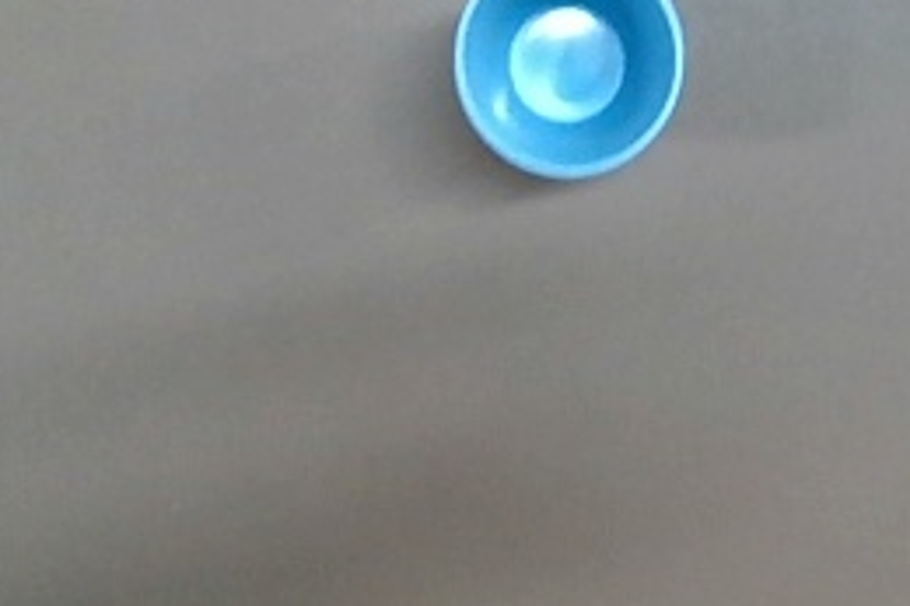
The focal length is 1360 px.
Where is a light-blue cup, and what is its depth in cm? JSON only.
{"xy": [572, 33], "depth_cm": 55.2}
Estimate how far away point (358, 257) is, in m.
0.576
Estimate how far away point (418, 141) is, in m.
0.568
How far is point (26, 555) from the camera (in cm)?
59.8
